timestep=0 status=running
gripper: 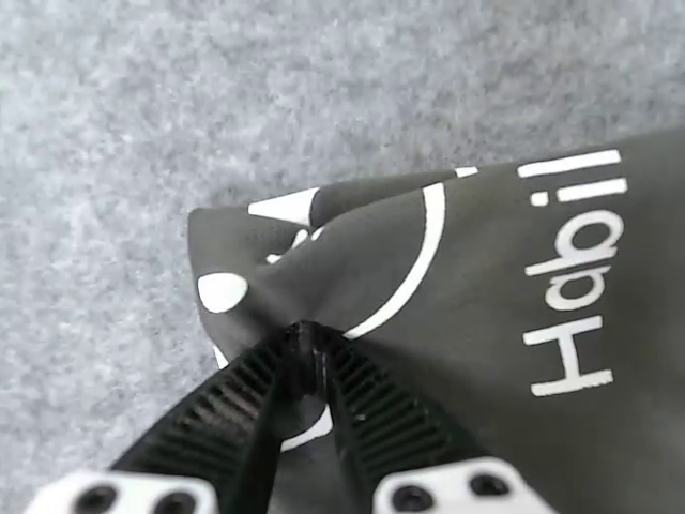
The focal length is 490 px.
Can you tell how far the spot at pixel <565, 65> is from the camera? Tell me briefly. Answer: Around 116 mm.
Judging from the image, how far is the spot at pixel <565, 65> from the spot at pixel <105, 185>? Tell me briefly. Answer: Just about 112 mm.
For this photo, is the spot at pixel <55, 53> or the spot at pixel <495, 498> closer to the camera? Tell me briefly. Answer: the spot at pixel <495, 498>
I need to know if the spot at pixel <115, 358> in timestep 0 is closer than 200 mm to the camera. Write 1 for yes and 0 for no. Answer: 1
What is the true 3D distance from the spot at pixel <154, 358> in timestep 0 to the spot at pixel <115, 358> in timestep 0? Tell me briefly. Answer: Best guess: 10 mm.
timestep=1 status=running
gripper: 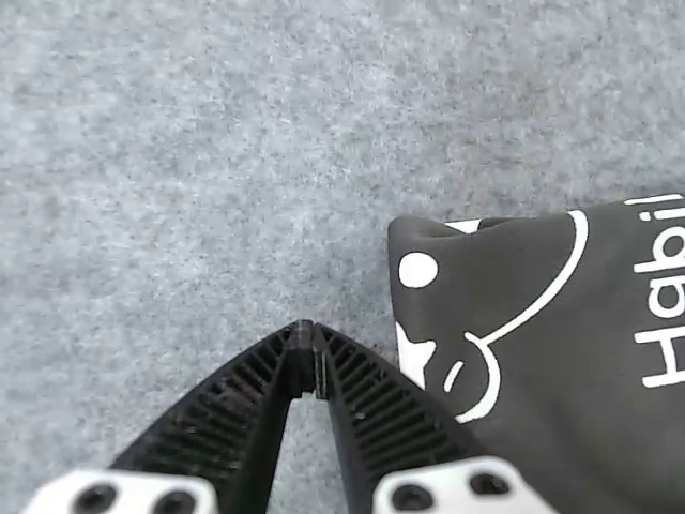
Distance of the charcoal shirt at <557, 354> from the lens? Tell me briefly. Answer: It's roughly 140 mm from the lens.
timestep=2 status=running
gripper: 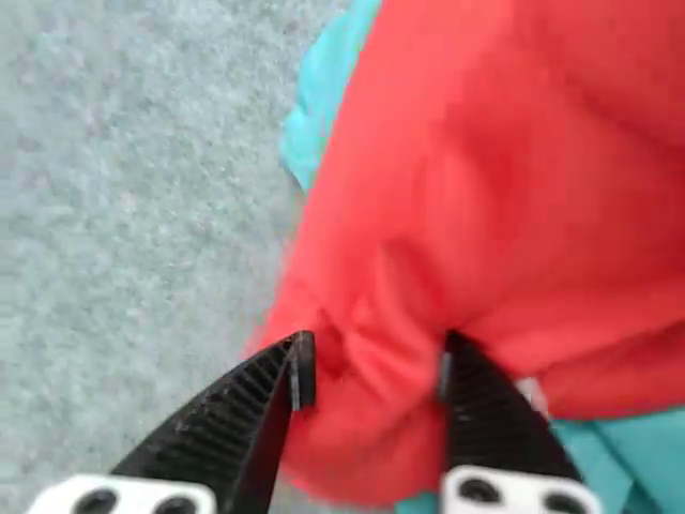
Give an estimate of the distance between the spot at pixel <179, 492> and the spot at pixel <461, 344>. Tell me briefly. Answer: They're about 69 mm apart.
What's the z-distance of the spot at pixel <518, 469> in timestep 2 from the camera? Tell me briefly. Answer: That's 78 mm.
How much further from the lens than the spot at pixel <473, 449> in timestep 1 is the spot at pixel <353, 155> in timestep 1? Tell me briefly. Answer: 75 mm.
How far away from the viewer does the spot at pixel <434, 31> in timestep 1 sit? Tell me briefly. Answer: About 168 mm.
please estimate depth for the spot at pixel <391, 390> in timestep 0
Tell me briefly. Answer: Estimated at 100 mm.
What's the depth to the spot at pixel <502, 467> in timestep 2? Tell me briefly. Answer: The camera is 79 mm from the spot at pixel <502, 467> in timestep 2.
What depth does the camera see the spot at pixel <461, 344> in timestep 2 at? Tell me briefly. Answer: 114 mm, roughly.
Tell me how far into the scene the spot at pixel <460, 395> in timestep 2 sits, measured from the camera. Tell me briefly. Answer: It's roughly 97 mm from the lens.
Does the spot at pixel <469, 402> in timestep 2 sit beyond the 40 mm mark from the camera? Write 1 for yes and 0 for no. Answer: 1
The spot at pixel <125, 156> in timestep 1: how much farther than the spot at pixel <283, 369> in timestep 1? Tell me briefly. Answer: Roughly 39 mm farther from the camera.
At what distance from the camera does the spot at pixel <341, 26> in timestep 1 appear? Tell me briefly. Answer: Roughly 165 mm.
